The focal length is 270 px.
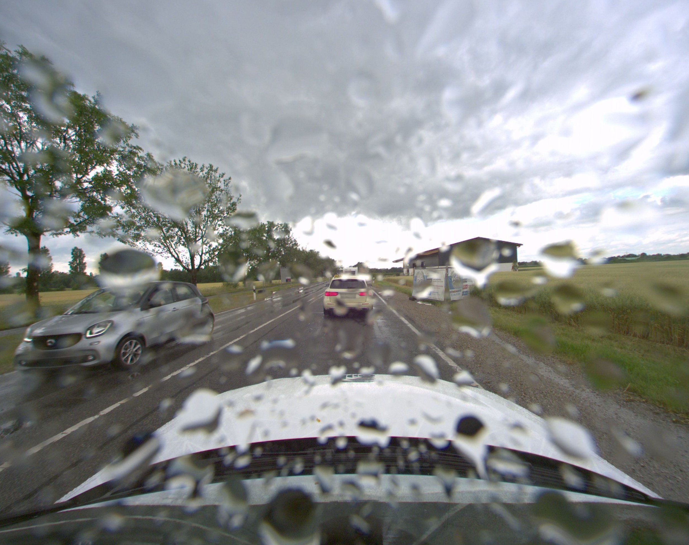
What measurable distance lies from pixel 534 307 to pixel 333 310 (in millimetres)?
7540

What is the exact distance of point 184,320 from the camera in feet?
20.9

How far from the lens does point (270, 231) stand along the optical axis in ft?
179

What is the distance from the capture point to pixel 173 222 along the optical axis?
24.7 metres

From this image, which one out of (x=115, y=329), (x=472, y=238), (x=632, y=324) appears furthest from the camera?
(x=472, y=238)

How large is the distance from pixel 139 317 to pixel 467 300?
588 inches

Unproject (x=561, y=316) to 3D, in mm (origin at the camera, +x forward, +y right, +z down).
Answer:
(8557, 7009, 1384)

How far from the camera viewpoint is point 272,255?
5291 cm

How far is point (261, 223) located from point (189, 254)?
93.4 feet

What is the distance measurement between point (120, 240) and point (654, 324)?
1889cm

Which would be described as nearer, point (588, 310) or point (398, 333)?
point (398, 333)

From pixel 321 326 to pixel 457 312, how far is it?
6180 mm

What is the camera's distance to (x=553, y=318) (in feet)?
28.7

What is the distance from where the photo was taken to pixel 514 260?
69437 mm

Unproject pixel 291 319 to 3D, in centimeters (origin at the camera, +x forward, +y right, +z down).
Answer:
(926, -181, 158)

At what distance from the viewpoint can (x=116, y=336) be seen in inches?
202

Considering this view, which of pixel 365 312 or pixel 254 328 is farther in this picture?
pixel 365 312

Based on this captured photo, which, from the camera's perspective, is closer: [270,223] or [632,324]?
[632,324]

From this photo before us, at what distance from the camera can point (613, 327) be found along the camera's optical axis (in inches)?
271

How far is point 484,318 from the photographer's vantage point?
876 centimetres

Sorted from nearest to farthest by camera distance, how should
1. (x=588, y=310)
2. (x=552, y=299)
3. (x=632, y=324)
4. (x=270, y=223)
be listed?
(x=632, y=324) → (x=588, y=310) → (x=552, y=299) → (x=270, y=223)

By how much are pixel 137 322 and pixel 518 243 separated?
285 feet

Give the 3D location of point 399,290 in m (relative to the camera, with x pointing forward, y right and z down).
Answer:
(23.80, 4.85, 1.62)
